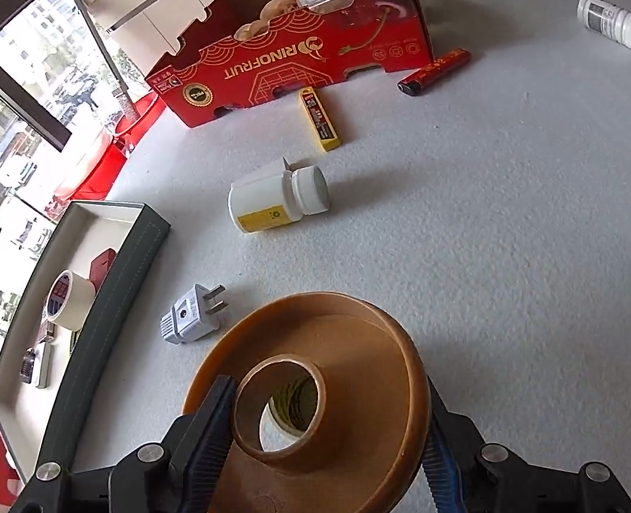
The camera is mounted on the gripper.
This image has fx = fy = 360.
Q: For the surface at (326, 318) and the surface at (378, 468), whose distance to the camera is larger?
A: The surface at (326, 318).
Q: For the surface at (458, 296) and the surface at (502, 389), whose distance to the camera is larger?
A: The surface at (458, 296).
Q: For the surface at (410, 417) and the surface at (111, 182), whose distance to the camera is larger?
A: The surface at (111, 182).
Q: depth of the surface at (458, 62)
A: 26.8 cm.
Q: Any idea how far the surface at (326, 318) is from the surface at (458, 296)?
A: 9.4 cm.
